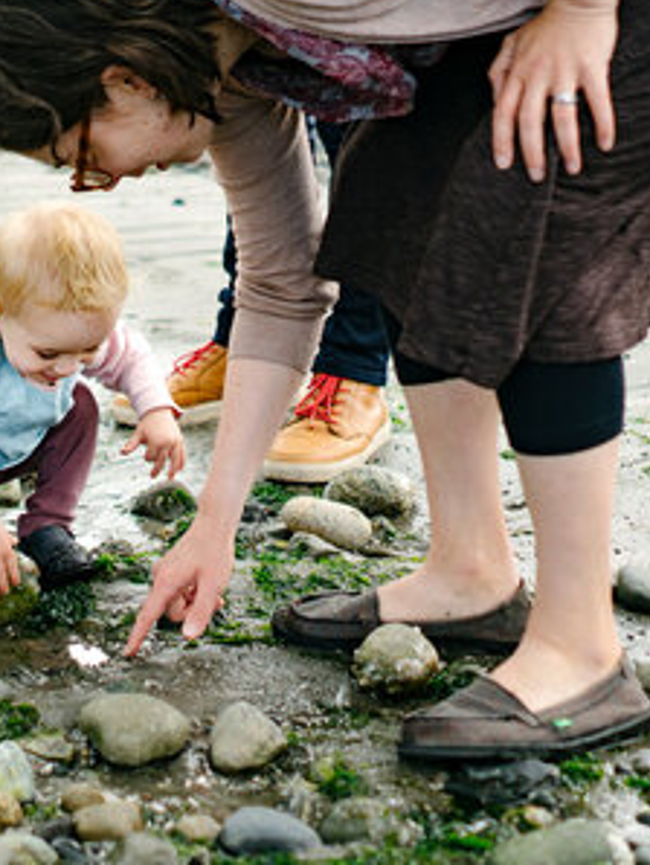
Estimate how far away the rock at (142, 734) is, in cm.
246.1
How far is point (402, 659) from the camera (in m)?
2.68
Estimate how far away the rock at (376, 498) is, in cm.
352.5
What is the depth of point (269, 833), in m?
2.21
